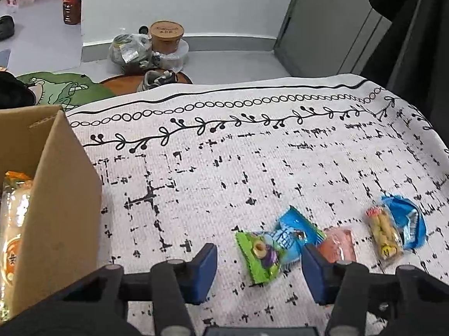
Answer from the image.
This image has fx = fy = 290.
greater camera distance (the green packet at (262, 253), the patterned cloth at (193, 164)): patterned cloth
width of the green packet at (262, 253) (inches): 1.0
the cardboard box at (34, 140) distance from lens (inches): 5.1
